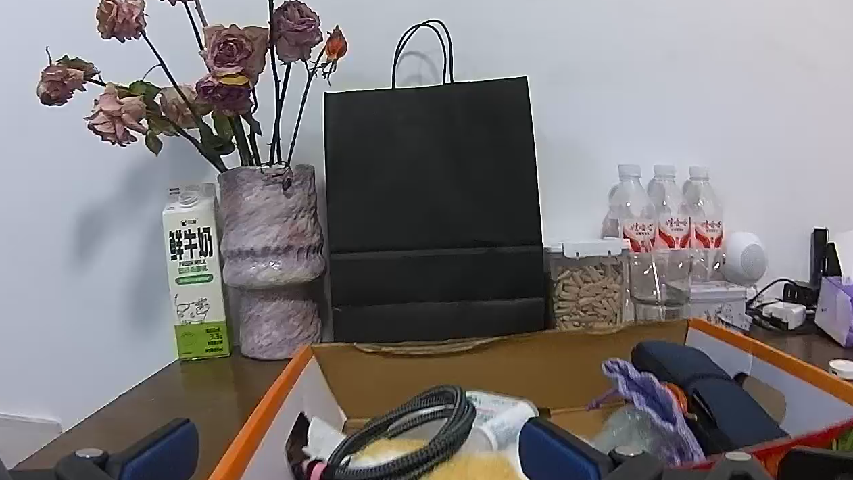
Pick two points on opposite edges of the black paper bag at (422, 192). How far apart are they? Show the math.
Physical size ≈ 24.8 cm
Opposite edges: (327, 199), (536, 185)
Apparent size = sqrt((536 - 327)^2 + (199 - 185)^2) = 209 px
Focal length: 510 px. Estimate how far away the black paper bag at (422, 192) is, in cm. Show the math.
Distance from the camera = focal length * physical size / apparent size = 510 * 24.8 / 209 = 60.5 cm
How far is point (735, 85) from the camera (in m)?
0.586
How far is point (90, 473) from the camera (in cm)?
8.2
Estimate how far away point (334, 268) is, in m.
0.601
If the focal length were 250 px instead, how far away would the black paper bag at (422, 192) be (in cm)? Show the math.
Distance from the camera = focal length * physical size / apparent size = 250 * 24.8 / 209 = 29.7 cm
